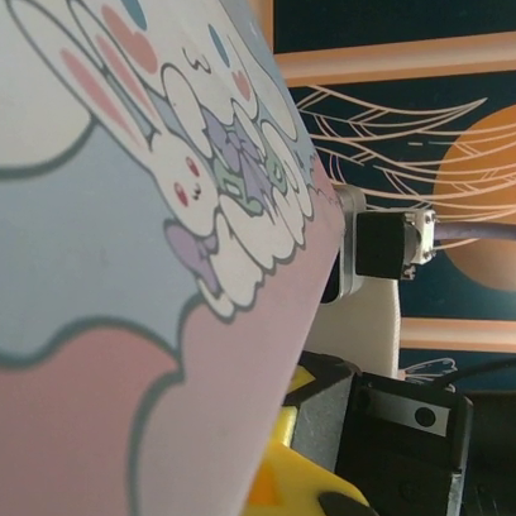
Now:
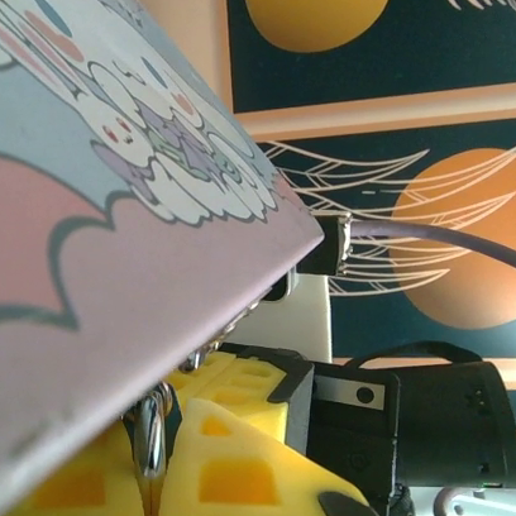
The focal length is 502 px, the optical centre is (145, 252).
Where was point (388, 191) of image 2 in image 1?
[437, 143]
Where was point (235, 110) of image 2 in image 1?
[276, 50]
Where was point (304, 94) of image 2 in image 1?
[353, 33]
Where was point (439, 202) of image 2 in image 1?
[492, 157]
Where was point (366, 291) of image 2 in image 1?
hidden
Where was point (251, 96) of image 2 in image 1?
[294, 34]
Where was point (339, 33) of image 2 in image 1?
out of view
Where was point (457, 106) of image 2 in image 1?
out of view
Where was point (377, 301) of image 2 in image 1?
hidden
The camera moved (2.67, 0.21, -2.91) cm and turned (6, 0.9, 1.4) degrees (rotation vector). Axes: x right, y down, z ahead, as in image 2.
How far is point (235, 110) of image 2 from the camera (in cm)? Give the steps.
In image 1: (276, 50)
Lens distortion: small
Corrected for the turn = (276, 50) rotated by (-6, -0.9, -1.4) degrees = (259, 107)
Disparity in x = 259 - 235 = 24 px
Pixels from centre = 259 - 145 = 114 px
Depth = (focal length · move right - pixels from centre · move ahead) / disparity = (502 · 2.67 - 114 · (-2.91)) / 24 = (1340.34 - (-331.74)) / 24 = 1672.08 / 24 = 69.7 cm
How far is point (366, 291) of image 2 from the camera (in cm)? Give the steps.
In image 1: hidden, so can't triangulate
Estimated depth ≈ 67.9 cm
